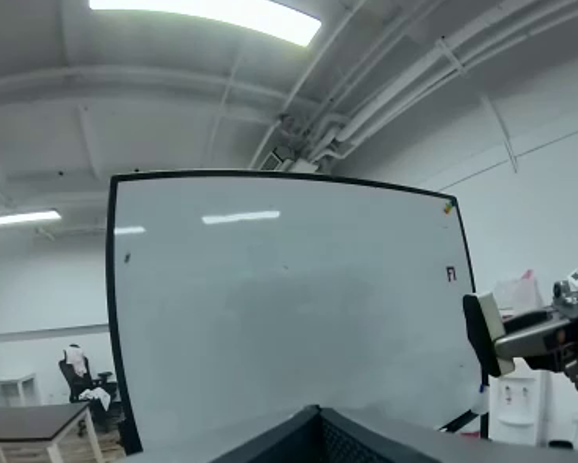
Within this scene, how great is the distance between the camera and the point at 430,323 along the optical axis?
0.687 metres

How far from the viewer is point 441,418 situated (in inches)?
22.64

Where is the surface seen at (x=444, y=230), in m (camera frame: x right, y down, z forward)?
(0.619, -0.028, 0.853)

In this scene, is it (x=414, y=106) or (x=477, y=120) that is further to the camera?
(x=414, y=106)

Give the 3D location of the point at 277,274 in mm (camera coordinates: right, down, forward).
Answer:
(-29, 108, 596)

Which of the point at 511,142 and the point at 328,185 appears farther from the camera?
the point at 511,142

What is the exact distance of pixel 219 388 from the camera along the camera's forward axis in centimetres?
46.2

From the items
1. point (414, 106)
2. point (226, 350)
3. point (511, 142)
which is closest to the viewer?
point (226, 350)

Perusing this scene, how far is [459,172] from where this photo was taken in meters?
1.730

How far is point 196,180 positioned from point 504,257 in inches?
74.48

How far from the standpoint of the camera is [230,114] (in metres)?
2.518

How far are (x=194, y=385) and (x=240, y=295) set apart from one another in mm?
238

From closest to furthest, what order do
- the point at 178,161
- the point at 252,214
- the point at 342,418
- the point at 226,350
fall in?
the point at 342,418 < the point at 226,350 < the point at 252,214 < the point at 178,161

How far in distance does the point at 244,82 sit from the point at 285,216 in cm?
219.2

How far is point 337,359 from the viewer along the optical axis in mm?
559

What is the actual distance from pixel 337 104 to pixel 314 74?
0.387m

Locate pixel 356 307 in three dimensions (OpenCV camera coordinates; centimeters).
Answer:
(19.1, 21.2, 62.7)

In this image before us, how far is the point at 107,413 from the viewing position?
2.560 meters

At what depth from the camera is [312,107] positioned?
2.618 metres

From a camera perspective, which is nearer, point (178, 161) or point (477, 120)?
point (477, 120)

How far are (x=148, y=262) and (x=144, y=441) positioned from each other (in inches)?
16.66

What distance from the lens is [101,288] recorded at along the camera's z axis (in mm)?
3639

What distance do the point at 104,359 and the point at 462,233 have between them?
5066mm
